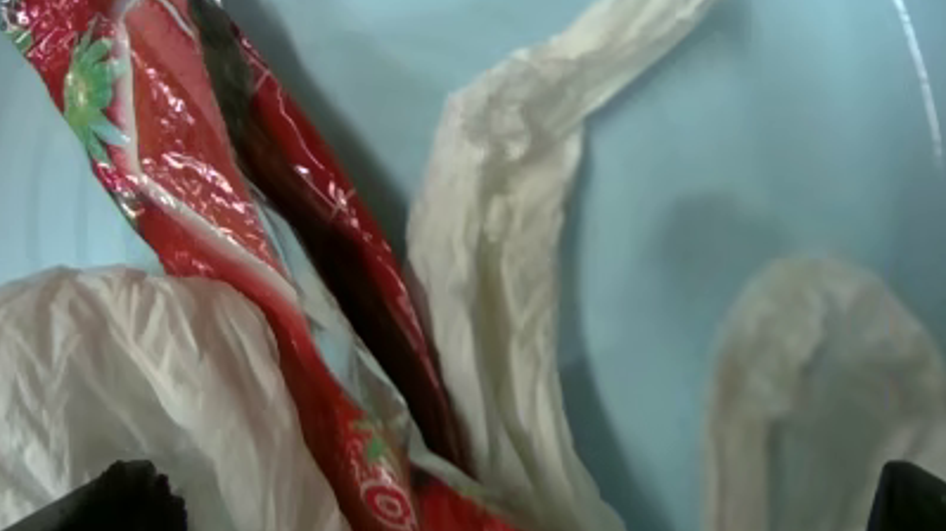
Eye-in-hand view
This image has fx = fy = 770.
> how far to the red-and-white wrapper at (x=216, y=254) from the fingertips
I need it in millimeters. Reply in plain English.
Straight-line range from the fingertips to the red-and-white wrapper at (x=216, y=254): 51 mm.
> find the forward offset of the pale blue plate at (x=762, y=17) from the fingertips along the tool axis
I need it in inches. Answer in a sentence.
Depth-wise, along the approach, the pale blue plate at (x=762, y=17) lies in front of the fingers by 1.8 in.
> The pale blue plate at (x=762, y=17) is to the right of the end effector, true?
yes
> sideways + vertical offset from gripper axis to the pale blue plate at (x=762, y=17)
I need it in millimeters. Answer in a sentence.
To line the gripper up with the pale blue plate at (x=762, y=17) in its own frame, it should move 36 mm to the right and 51 mm up.
